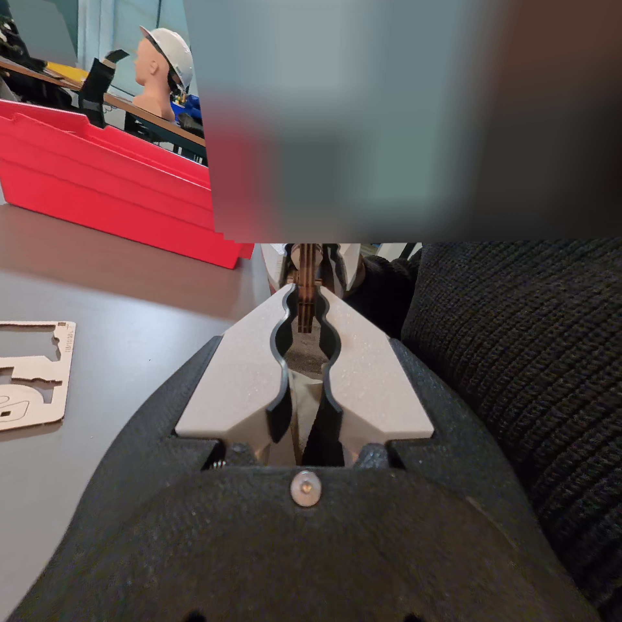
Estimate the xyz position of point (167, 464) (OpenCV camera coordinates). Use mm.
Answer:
(-32, 34, 58)

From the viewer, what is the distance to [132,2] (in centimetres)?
461.2

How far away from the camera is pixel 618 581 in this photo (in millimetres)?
86

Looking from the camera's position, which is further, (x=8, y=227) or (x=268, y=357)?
(x=8, y=227)

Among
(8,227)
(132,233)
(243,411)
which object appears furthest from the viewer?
(132,233)

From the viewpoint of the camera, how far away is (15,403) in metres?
0.144

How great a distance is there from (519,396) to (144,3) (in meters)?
7.771

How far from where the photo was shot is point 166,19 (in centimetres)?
481.6

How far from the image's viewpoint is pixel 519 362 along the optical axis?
0.129 meters

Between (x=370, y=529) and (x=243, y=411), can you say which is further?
(x=243, y=411)

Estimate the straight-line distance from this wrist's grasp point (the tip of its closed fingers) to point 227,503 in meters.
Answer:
0.117

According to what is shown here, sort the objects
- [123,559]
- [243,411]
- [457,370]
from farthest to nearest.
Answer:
1. [457,370]
2. [243,411]
3. [123,559]

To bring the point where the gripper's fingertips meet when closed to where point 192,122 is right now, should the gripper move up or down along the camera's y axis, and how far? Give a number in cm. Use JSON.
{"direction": "up", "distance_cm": 96.8}

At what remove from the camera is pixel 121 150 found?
45.1 centimetres

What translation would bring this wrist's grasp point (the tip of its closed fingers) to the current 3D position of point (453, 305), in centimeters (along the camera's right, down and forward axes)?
(9.9, 1.0, 2.9)

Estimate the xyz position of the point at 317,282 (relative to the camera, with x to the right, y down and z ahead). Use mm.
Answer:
(4, -16, 146)

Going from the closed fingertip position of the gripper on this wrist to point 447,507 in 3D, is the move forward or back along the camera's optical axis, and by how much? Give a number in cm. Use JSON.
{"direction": "back", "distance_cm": 10.5}

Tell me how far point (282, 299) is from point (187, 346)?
15.8 cm

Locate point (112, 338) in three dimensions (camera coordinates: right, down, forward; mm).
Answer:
(-159, 22, 209)

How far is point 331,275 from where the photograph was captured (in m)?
0.239

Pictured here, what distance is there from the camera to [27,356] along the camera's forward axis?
17.0 centimetres

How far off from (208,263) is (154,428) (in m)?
0.361

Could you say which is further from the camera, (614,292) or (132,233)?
(132,233)

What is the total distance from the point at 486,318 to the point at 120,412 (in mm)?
232

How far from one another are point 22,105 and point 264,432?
484mm

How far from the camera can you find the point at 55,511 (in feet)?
0.384

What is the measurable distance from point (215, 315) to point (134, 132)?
1.797m
